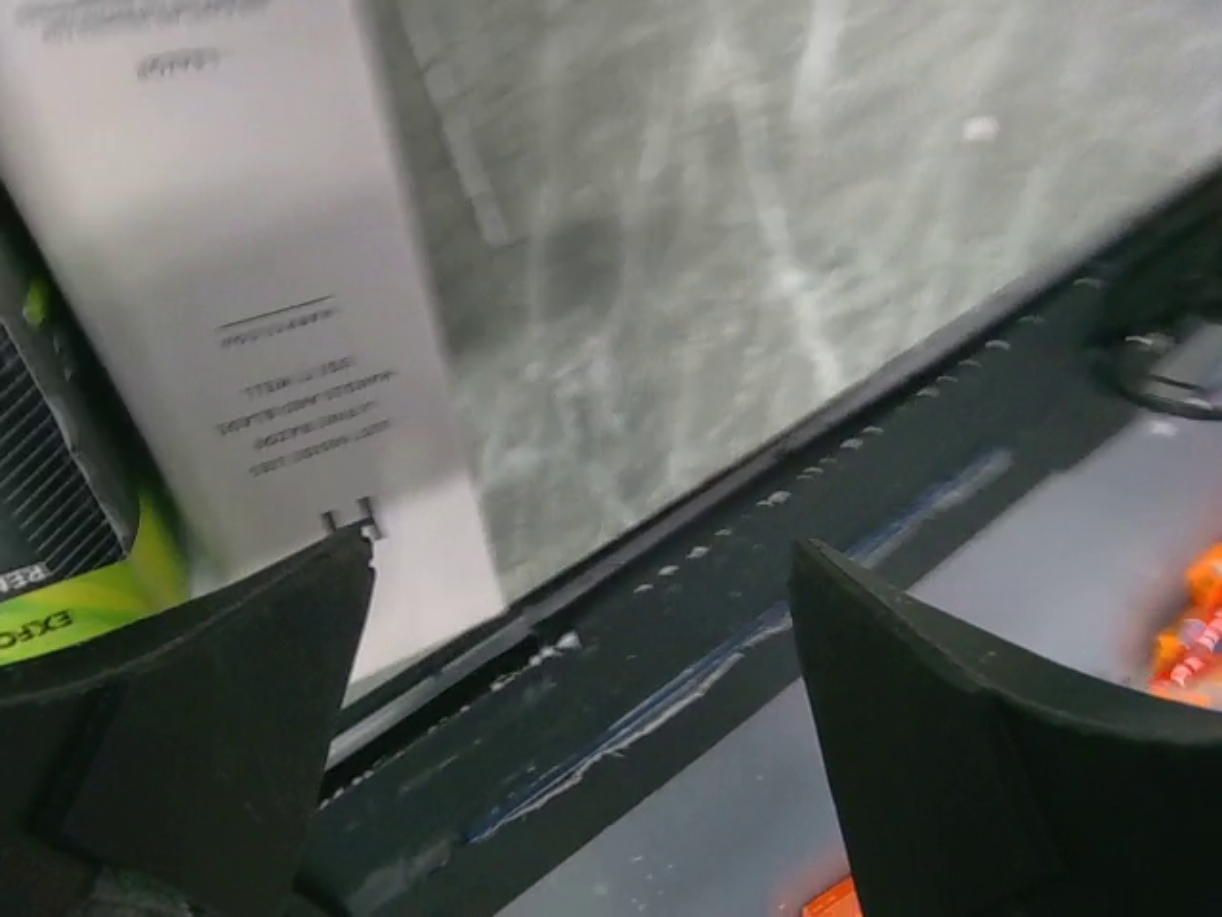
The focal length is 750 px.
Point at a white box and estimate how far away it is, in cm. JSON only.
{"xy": [201, 170], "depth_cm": 11.6}
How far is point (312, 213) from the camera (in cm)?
12.8
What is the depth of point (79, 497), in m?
0.111
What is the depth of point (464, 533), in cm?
17.8
